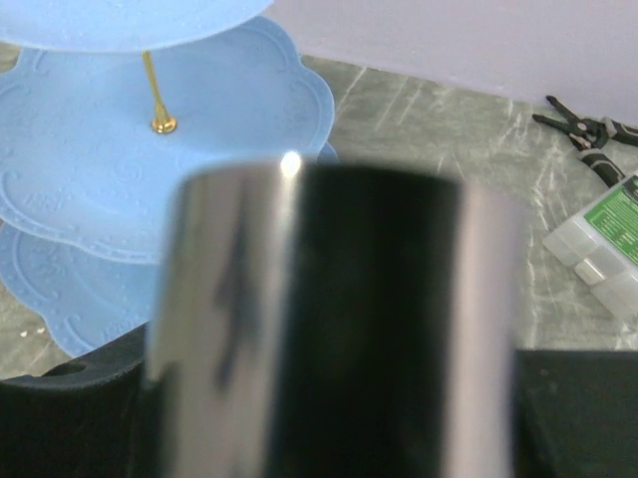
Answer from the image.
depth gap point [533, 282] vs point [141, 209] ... 5 inches
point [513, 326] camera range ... 13 inches
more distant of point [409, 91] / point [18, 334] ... Point [409, 91]
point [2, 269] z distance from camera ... 11 inches
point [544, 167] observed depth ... 17 inches
